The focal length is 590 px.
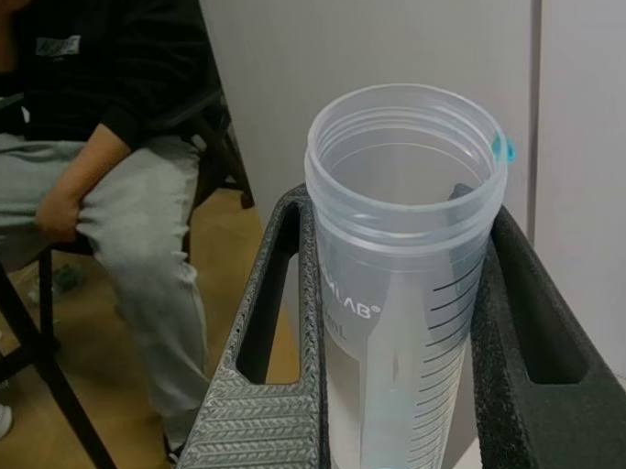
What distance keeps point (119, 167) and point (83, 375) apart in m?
0.77

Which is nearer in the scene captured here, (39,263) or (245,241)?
(39,263)

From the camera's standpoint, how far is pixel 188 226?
1217 mm

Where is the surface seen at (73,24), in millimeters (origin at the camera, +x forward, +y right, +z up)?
(1140, -457, 404)

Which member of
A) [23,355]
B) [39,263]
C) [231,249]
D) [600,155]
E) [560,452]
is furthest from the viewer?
[231,249]

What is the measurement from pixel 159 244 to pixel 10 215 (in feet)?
1.43

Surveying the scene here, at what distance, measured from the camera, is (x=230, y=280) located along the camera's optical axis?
1.94 metres

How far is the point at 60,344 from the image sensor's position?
180.3 cm

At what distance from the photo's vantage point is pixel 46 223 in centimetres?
115.3

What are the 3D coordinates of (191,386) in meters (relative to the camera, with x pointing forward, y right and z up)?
(1.160, -0.233, -0.292)

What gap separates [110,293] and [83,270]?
177 millimetres

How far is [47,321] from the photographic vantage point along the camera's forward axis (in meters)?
1.80

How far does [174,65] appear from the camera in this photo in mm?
1138

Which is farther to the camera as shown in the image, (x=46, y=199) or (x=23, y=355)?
(x=46, y=199)

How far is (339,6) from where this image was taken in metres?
0.47

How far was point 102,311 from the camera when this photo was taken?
1886 mm

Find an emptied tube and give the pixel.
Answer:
[401, 278]

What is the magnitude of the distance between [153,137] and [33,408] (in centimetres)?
88.1
